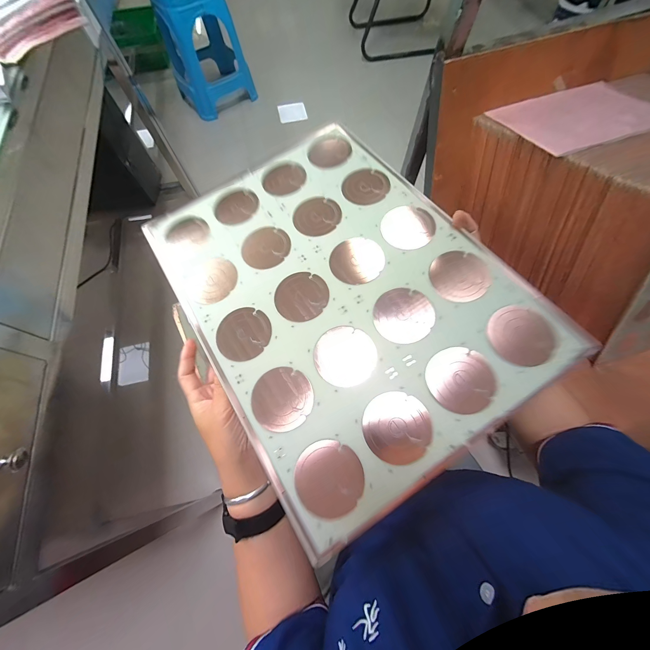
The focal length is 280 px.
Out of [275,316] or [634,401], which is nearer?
[275,316]

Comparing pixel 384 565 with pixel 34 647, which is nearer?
pixel 384 565

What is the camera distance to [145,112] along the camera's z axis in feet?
2.85

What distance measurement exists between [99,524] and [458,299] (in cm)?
98.7

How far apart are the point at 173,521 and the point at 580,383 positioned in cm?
109.6

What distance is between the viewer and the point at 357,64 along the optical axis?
159.5cm

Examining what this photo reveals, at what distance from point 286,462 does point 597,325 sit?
0.68 meters

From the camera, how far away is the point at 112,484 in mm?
769

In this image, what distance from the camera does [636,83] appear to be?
65.7cm

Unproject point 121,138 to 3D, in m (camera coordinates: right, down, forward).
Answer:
(-0.679, -0.623, 0.926)

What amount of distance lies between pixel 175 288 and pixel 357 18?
2.14m

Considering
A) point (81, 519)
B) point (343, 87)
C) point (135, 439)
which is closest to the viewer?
point (81, 519)

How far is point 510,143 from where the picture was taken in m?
0.57

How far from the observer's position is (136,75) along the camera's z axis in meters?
1.52

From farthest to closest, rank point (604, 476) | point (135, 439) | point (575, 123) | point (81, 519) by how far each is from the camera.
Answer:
point (135, 439)
point (81, 519)
point (575, 123)
point (604, 476)

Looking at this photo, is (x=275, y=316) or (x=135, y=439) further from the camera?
(x=135, y=439)

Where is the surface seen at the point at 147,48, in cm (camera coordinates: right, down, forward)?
(-97.7, -152.1, 152.5)

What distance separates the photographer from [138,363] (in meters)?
0.93

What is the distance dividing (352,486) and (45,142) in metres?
0.69

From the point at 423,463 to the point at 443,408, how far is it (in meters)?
0.05

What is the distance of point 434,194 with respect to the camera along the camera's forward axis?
2.564 ft

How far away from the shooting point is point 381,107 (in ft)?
5.36

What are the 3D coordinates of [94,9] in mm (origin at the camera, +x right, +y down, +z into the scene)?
(-568, -777, 683)
